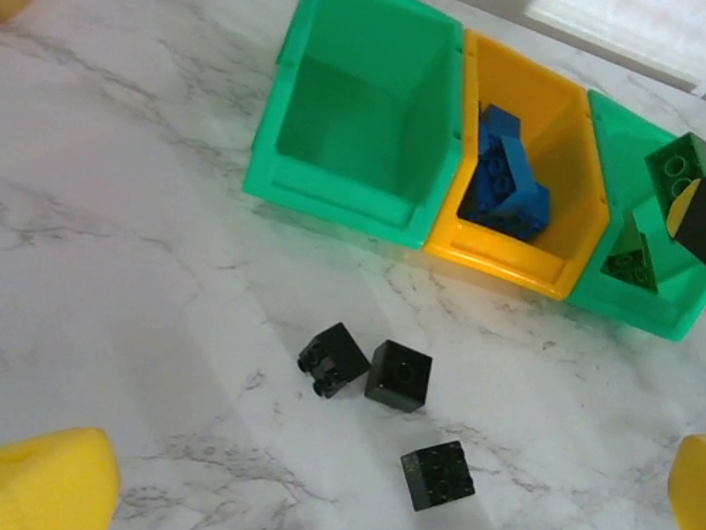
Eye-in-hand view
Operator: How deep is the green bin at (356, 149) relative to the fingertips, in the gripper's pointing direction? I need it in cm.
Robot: 34.7 cm.
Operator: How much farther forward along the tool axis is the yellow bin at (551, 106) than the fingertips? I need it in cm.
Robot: 41.5 cm.
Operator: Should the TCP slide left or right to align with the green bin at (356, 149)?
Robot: Left.
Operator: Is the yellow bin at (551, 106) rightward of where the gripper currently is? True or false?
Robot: True.
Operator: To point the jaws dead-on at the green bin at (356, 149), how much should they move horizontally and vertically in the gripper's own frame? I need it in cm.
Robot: Left 3.1 cm, then down 4.2 cm.
